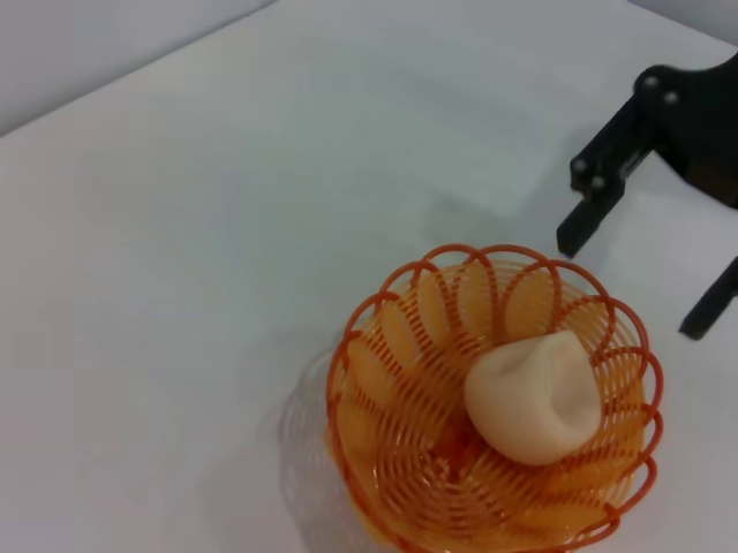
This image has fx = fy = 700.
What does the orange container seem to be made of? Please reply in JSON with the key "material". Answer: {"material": "woven plastic or wicker-like strands"}
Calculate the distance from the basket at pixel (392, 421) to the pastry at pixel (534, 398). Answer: approx. 64 mm
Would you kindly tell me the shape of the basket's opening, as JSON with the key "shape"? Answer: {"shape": "round"}
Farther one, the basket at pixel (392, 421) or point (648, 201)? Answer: point (648, 201)
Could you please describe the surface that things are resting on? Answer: It is a plain, smooth, whitish surface.
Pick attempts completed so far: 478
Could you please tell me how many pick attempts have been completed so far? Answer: 478 pick attempts
